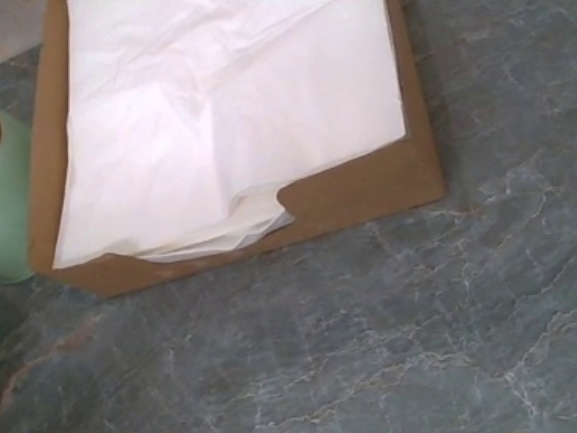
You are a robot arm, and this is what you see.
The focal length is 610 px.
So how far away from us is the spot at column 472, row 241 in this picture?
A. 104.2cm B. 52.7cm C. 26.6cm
C
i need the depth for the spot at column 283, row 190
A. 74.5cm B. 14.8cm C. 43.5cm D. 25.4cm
D
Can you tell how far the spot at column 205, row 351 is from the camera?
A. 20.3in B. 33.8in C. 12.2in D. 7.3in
C
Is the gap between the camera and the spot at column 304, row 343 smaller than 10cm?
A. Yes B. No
B
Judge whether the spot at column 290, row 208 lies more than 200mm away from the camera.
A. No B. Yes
B
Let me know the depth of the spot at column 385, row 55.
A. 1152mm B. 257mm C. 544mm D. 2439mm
B
